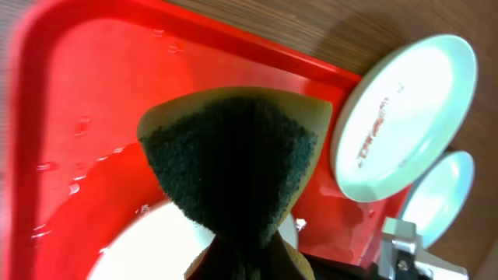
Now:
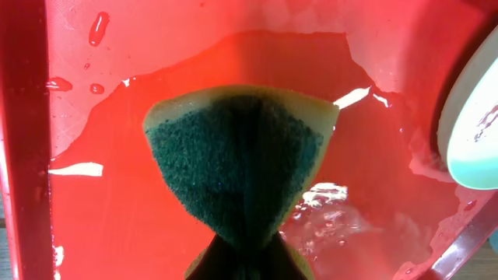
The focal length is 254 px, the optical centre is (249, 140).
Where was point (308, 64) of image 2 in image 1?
hidden
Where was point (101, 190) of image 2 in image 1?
[79, 243]
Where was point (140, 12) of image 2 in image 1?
[112, 113]
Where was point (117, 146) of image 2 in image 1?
[93, 206]
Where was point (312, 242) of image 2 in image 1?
hidden
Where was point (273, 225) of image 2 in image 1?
on the gripper
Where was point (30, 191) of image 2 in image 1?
[19, 253]
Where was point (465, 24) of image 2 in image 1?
[333, 96]
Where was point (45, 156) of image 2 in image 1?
[33, 222]
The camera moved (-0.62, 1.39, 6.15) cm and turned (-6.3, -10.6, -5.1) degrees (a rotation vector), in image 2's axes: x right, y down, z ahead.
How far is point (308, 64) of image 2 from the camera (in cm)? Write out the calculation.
Same point in image 1: hidden, so can't triangulate
Depth by eye: about 14.2 cm
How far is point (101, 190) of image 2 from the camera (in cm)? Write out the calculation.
Same point in image 1: (79, 243)
Lens distortion: small
Corrected for the turn = (79, 243) rotated by (6.3, 10.6, 5.1) degrees = (138, 192)
Parallax in x = 138 - 101 = 37 px
Pixels from centre = 138 - 249 = -111 px
Depth = (focal length * move right - pixels from centre * move ahead) / parallax = (254 * (-0.62) - (-111) * 6.15) / 37 = (-157.48 - (-682.65)) / 37 = 525.17 / 37 = 14.2 cm
